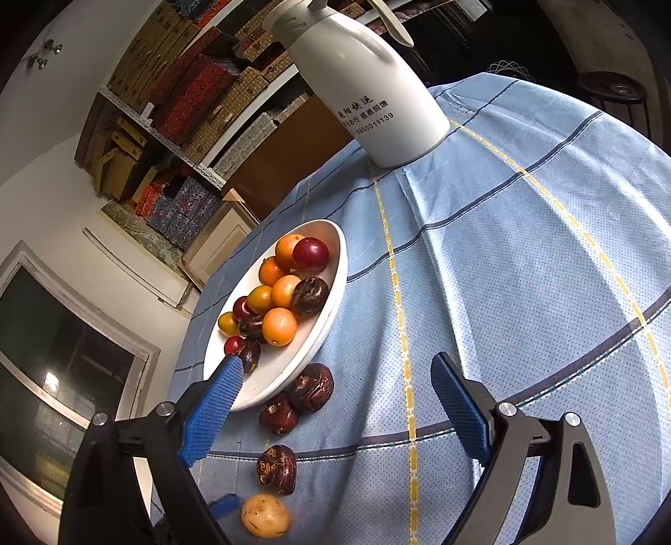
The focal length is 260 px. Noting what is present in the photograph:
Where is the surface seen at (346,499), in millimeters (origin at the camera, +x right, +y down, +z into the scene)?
(7, 148, 122)

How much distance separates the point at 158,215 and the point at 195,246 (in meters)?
0.374

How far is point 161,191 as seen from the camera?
4.229 ft

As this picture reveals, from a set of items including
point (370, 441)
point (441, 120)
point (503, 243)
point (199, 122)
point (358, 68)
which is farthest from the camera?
point (199, 122)

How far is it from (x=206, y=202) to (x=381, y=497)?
1.527 m

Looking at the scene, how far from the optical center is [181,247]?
1511 millimetres

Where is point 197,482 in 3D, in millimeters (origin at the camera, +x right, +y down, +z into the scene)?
(-193, 286, 231)

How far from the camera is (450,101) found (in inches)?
13.67

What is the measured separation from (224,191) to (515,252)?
133.0 cm

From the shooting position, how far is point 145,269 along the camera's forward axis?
127.3 centimetres

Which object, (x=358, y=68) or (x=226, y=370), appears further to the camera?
(x=358, y=68)

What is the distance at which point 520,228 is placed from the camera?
0.156 metres

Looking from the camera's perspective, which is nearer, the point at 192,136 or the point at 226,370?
the point at 226,370

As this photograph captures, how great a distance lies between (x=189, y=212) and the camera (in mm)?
1357

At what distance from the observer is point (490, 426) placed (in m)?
0.059

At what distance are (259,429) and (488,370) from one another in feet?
0.726

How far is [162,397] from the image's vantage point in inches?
40.32

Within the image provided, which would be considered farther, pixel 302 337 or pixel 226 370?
pixel 302 337

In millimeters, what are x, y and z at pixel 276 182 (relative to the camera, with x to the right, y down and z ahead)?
(-281, -435, 1175)

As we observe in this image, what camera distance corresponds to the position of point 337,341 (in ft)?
0.743

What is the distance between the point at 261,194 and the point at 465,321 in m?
1.227

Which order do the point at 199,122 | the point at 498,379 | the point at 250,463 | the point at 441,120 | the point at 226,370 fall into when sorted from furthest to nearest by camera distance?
the point at 199,122 → the point at 441,120 → the point at 250,463 → the point at 498,379 → the point at 226,370

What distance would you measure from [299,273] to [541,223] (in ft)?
0.877
